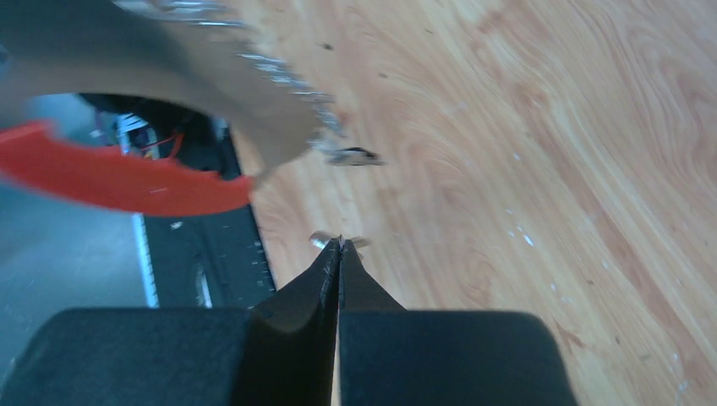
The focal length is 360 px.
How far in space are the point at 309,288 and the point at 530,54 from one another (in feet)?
1.067

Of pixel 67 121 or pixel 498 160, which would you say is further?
pixel 67 121

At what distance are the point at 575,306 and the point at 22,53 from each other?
0.323m

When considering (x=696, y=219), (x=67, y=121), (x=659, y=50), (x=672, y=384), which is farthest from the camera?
(x=67, y=121)

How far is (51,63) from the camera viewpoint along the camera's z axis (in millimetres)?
103

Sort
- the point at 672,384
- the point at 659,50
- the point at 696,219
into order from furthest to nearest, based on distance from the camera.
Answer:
1. the point at 659,50
2. the point at 696,219
3. the point at 672,384

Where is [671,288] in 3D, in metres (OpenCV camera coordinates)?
(0.221, 0.062, 0.252)

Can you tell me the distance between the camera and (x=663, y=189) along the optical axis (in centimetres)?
26.9

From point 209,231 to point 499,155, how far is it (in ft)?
0.918

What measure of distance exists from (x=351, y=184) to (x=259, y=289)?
12.7 cm

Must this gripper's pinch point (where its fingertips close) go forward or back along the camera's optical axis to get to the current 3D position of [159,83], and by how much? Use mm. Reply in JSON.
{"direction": "back", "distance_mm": 24}

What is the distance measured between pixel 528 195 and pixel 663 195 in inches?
3.64

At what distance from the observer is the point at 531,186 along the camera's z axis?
294 millimetres

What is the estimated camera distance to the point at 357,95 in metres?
0.360

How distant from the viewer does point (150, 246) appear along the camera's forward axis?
0.370 metres

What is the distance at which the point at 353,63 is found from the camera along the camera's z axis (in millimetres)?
371

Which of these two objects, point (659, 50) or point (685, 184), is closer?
point (685, 184)

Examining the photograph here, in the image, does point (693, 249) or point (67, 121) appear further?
point (67, 121)

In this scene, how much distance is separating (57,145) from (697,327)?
36.5cm

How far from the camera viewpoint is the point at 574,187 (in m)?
0.286

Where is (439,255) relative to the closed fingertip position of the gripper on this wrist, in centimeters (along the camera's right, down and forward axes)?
(7.5, 2.5, 14.9)

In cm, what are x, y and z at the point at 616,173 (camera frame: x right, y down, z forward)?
(20.3, -2.1, 28.0)

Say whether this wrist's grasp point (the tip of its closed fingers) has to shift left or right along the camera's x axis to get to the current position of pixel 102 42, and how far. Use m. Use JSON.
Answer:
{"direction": "left", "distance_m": 0.069}

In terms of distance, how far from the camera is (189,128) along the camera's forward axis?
393mm

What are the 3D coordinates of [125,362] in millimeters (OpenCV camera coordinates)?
(-19, 14, 31)

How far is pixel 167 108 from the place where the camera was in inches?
14.36

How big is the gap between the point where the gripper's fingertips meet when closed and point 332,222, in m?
0.182
